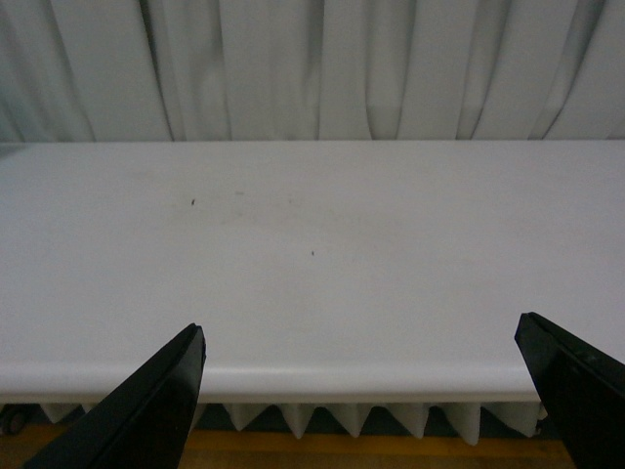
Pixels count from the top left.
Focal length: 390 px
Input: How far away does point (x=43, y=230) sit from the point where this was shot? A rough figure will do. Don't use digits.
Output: Four hundred seventy-four millimetres
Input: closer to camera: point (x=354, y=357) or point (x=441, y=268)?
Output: Point (x=354, y=357)
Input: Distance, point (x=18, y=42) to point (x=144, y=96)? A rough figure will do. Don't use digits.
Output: One hundred ninety-three millimetres
